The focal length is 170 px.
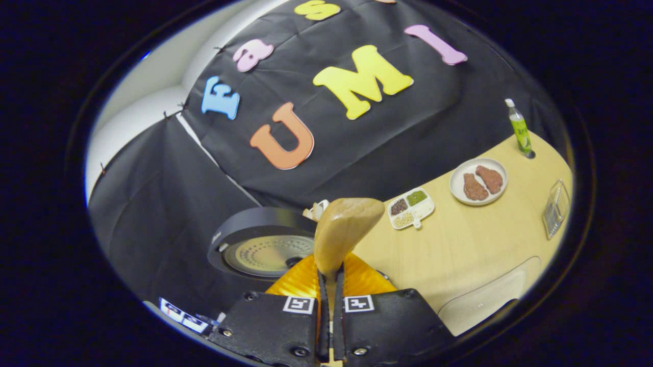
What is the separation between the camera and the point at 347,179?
76.9 cm

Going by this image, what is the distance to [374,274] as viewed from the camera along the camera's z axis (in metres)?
0.094

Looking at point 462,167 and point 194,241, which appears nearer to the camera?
point 462,167

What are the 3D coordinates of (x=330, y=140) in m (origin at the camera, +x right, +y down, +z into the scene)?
(0.017, -0.234, 0.700)

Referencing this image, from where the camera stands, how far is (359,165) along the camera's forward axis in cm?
72.0

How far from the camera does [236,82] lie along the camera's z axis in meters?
0.567

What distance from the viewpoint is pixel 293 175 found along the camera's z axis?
31.69 inches

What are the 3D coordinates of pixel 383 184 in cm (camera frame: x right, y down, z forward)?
(26.8, -1.4, 73.8)

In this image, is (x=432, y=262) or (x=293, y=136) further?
(x=293, y=136)

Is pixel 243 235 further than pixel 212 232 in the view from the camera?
No

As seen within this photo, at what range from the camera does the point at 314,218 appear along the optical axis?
0.582 metres

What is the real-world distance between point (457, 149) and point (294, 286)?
0.794 meters

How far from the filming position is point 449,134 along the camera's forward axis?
51.6 cm

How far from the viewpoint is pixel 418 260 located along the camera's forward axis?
35.2cm

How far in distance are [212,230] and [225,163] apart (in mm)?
545

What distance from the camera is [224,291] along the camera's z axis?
71.8cm

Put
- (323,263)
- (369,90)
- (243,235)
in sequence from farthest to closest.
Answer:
1. (369,90)
2. (243,235)
3. (323,263)

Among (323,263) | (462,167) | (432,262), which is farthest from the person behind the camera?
(462,167)

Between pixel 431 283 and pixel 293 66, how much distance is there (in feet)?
3.313

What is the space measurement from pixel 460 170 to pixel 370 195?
45.3 cm

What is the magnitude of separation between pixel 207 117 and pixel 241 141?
30.6 centimetres

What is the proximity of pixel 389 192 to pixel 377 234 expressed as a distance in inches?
11.41

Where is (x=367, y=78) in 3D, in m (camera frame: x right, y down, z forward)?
(0.166, -0.504, 0.513)
